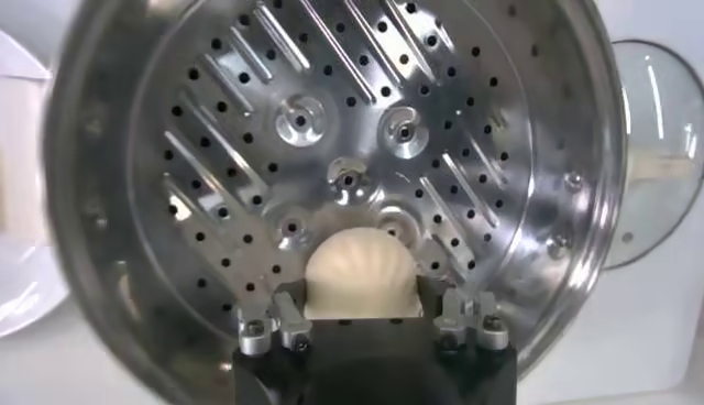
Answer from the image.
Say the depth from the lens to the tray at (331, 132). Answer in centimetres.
24.5 cm
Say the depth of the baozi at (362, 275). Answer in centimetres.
21.8 cm
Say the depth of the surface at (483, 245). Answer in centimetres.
28.3 cm
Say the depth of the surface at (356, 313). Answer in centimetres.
21.6 cm
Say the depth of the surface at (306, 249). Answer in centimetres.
25.6 cm
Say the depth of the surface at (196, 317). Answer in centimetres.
23.9 cm
